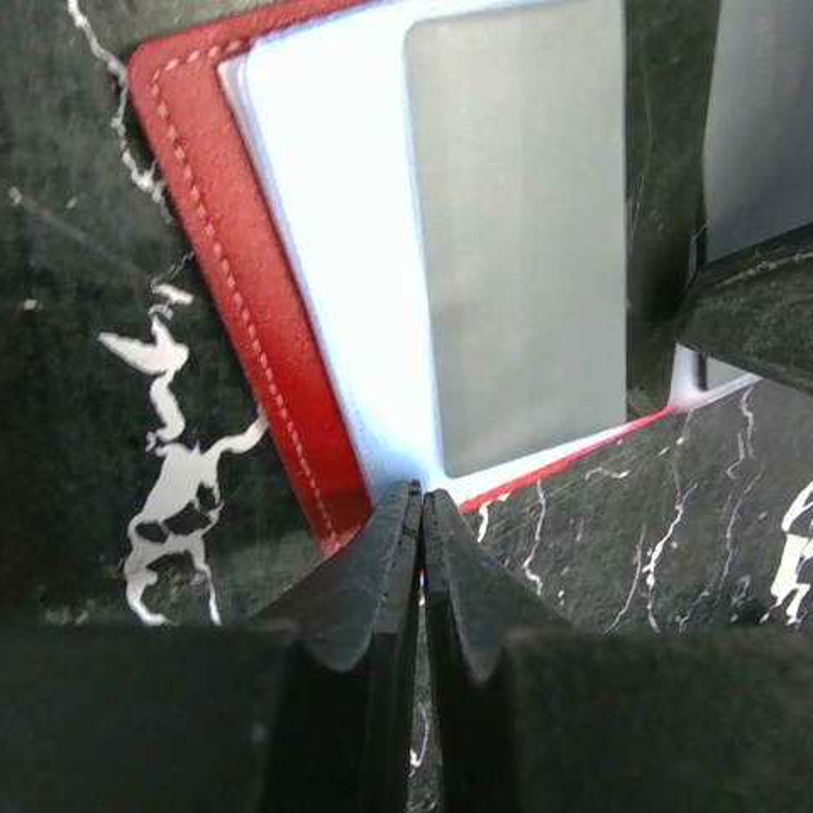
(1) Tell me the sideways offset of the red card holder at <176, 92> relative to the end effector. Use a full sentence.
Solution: Measured left/right from the fingertips, the red card holder at <176, 92> sits 3.3 cm left.
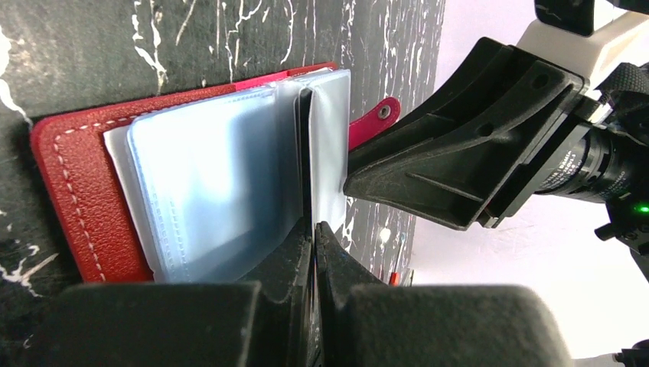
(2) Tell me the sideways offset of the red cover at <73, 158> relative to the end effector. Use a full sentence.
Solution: Measured left/right from the fingertips, the red cover at <73, 158> sits 4.9 cm left.
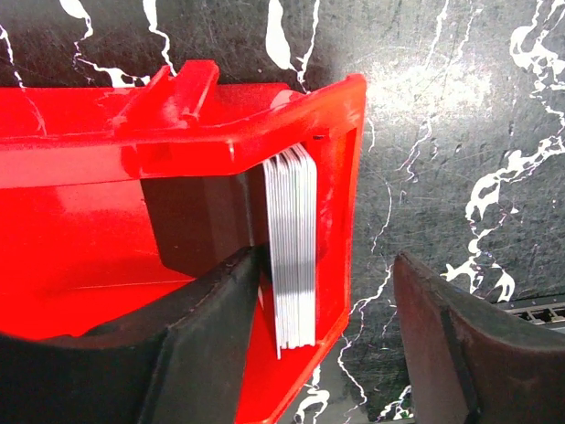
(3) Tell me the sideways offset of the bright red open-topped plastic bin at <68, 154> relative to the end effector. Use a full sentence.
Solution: Measured left/right from the fingertips, the bright red open-topped plastic bin sits 5.1 cm left.
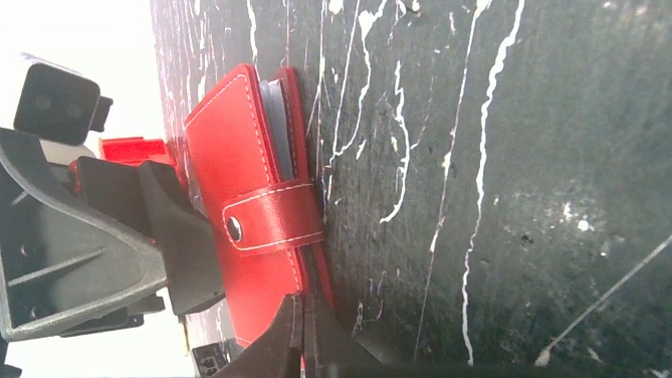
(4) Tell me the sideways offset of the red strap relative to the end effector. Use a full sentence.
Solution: Measured left/right from the fingertips, the red strap sits 1.1 cm left.
